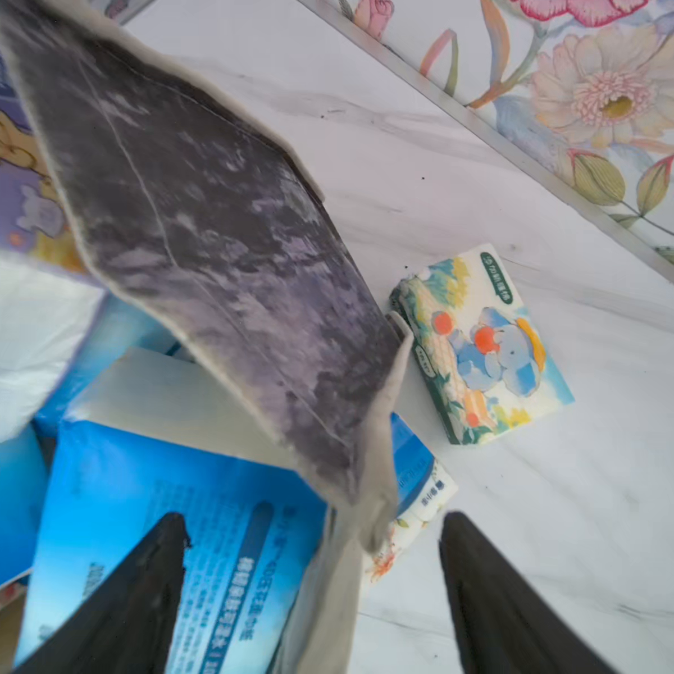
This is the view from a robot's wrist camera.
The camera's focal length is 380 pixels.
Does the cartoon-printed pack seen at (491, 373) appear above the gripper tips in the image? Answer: Yes
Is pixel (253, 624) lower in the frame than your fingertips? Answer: Yes
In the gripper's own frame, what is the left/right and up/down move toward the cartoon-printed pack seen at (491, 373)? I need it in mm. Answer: Right 139 mm, then down 77 mm
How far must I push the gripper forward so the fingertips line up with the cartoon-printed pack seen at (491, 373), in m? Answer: 0.187 m
